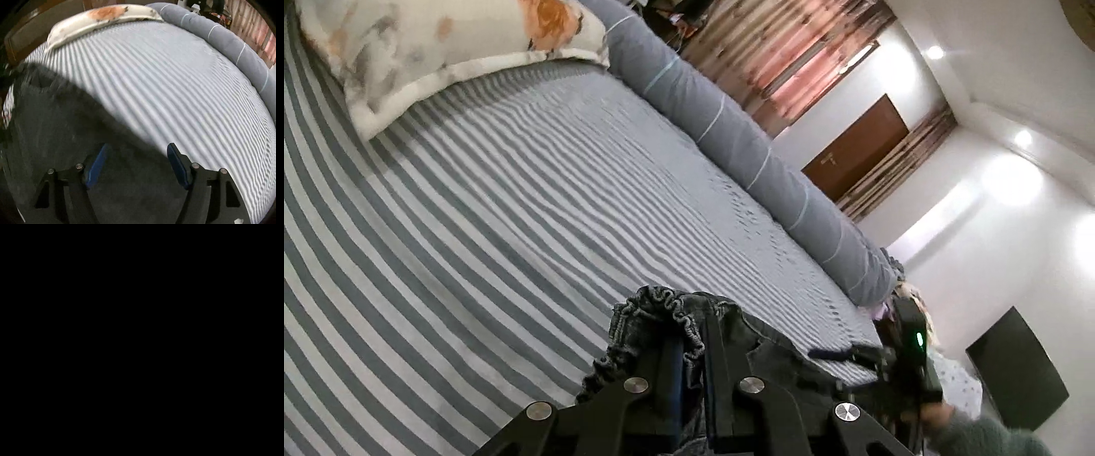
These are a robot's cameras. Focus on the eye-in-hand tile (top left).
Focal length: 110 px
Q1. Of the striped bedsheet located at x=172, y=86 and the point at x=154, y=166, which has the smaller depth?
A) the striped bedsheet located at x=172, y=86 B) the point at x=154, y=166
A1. B)

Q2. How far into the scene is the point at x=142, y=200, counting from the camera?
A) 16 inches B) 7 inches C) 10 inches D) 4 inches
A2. D)

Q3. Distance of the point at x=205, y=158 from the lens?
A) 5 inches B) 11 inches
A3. A)

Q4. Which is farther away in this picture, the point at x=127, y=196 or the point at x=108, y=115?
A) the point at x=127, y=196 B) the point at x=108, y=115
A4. B)

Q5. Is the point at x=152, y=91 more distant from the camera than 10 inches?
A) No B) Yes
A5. A)

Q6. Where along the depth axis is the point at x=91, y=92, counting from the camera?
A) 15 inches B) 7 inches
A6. B)

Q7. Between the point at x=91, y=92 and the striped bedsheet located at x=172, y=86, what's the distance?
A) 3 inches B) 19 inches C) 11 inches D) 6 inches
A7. D)

